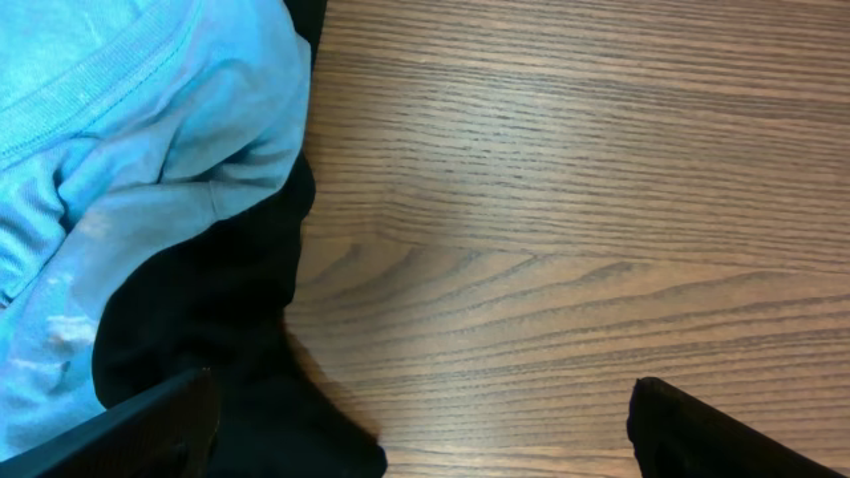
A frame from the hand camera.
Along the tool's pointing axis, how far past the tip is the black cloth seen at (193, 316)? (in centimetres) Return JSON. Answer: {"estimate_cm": 9.0}
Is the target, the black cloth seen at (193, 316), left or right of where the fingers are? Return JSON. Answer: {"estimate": "left"}
